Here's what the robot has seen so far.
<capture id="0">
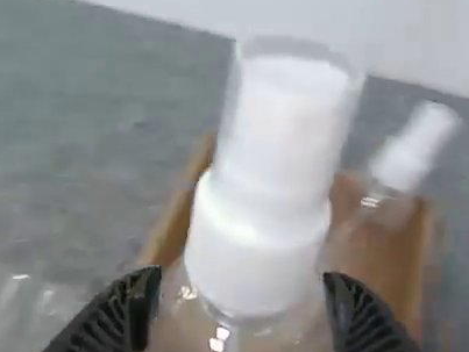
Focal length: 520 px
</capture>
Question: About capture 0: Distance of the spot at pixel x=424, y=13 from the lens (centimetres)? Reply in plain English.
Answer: The depth is 56.0cm.

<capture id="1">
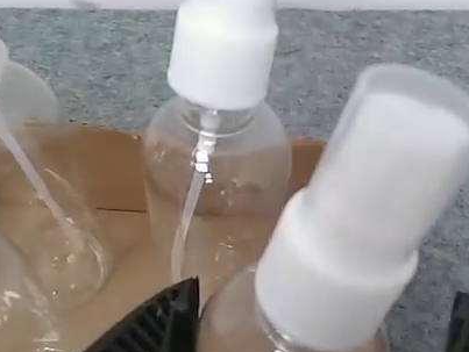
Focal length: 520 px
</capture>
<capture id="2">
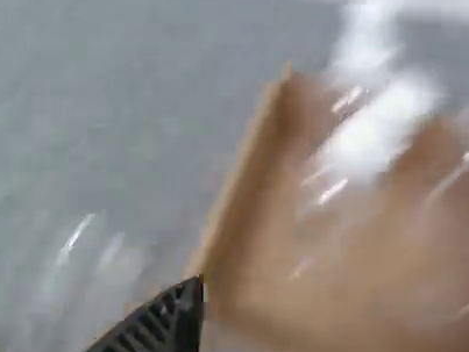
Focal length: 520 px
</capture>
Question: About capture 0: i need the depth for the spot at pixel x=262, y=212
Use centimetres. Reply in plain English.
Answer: Looks like 10.1cm.

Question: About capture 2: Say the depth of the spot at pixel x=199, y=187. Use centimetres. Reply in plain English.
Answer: 36.8cm.

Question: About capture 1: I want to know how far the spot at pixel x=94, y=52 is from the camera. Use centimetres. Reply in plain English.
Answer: 36.7cm from the camera.

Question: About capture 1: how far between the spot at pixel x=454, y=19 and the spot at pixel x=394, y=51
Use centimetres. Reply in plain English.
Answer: That's roughly 5.4cm.

